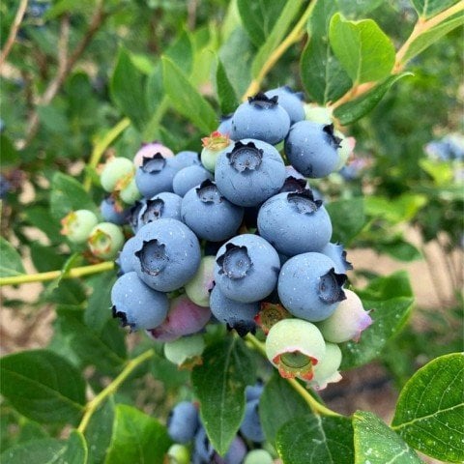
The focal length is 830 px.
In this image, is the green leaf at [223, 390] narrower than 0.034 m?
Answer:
Yes.
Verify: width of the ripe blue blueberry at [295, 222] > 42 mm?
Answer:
No.
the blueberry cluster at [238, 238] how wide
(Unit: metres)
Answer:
Best guess: 0.058 m.
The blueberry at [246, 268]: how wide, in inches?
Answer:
The blueberry at [246, 268]: about 0.6 in.
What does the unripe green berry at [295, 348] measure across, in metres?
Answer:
I'd say 0.013 m.
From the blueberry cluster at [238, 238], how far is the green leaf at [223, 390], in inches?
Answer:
Somewhere around 2.2 in.
